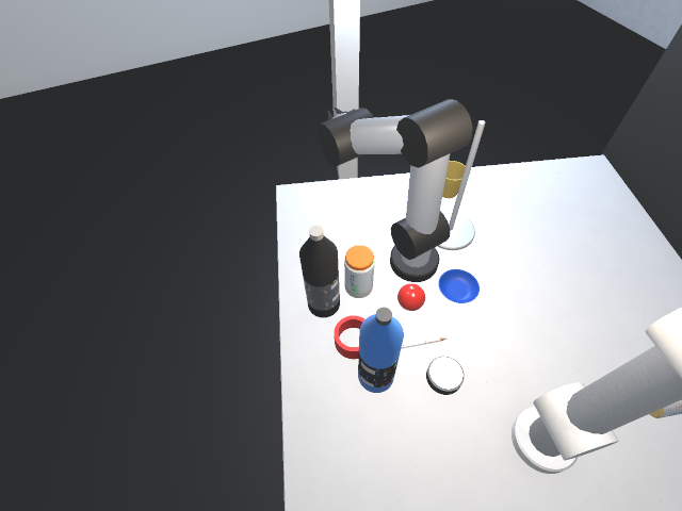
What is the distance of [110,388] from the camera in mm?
1715

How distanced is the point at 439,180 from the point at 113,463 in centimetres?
155.7

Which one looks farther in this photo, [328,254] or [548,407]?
[328,254]

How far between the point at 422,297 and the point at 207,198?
166.0 cm

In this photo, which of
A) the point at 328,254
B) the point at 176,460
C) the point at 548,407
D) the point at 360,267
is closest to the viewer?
the point at 548,407

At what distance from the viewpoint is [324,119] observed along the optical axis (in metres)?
2.762

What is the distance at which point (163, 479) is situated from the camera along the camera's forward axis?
1510mm

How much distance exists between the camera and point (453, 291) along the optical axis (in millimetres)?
1144

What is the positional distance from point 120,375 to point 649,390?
181.5 cm

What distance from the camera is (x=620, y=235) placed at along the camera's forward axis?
1252 mm

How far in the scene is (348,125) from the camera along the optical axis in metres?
0.953

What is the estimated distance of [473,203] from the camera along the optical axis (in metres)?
1.342

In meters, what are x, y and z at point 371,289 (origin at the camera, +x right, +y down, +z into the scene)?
(0.083, 0.092, 1.132)

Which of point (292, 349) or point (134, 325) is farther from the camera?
point (134, 325)

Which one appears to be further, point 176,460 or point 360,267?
point 176,460

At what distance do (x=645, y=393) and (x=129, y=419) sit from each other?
170.3cm

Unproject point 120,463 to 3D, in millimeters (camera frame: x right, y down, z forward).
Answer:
(-820, 777, 1544)

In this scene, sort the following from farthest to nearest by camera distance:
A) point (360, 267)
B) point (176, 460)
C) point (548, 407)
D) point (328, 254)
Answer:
point (176, 460) > point (360, 267) > point (328, 254) > point (548, 407)

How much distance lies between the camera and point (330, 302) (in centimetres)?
105.5

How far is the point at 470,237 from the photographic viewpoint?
1241 mm

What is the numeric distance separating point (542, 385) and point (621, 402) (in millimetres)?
347

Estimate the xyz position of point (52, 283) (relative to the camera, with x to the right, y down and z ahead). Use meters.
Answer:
(-1.411, 0.138, 2.028)

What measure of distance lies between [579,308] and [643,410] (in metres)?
0.513
